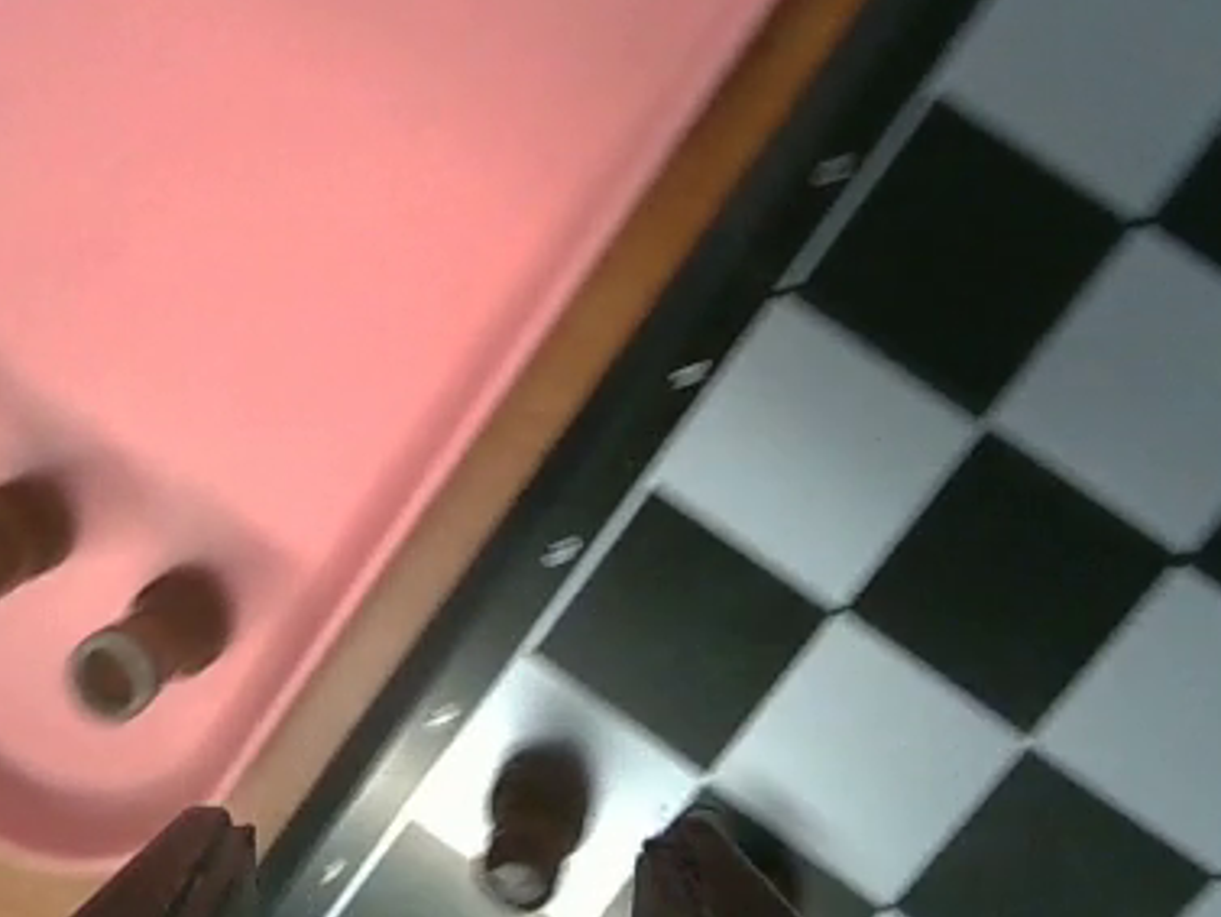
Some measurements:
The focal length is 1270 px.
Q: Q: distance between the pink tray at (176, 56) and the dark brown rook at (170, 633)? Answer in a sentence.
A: The 3D distance between the pink tray at (176, 56) and the dark brown rook at (170, 633) comes to 9.0 centimetres.
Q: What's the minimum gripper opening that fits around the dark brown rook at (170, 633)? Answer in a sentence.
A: To grasp the dark brown rook at (170, 633), the gripper must open about 1.2 centimetres.
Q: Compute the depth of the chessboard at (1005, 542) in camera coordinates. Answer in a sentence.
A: The chessboard at (1005, 542) has a depth from the camera of 17.3 centimetres.
